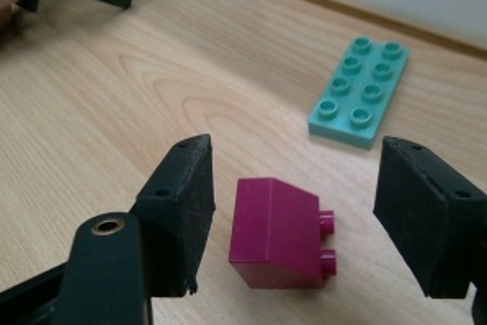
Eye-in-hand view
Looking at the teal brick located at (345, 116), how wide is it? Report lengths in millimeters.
Approximately 30 millimeters
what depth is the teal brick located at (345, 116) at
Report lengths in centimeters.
Approximately 16.7 centimeters
